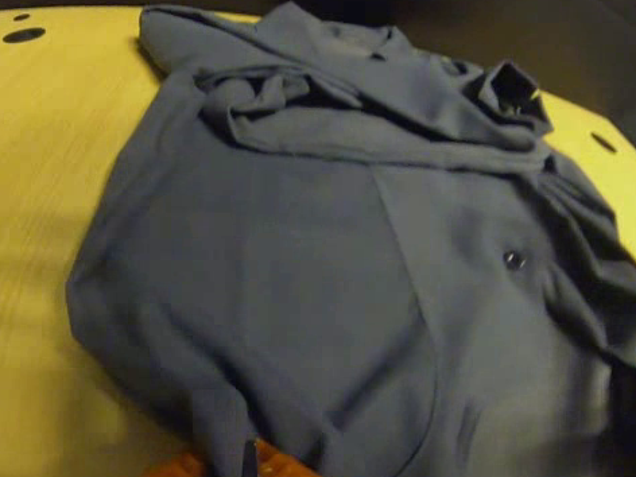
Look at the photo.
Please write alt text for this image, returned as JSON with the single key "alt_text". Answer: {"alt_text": "A blue-grey collared garment laid out on a yellow wood-toned surface, with its sleeves folded over the front."}
The spot at pixel (121, 235) and the spot at pixel (392, 245): how much farther off is the second one? A rough figure will do. Write numbers in words. Answer: four centimetres
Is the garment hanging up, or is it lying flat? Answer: It is lying spread out on a flat surface, with its sleeves folded across the top.
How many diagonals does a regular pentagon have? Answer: A regular pentagon has five diagonals.
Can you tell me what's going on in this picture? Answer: A dark bluish-grey garment with a button lies on a yellowish, wood-like surface, its sleeves laid across it, with something orange at the bottom edge.
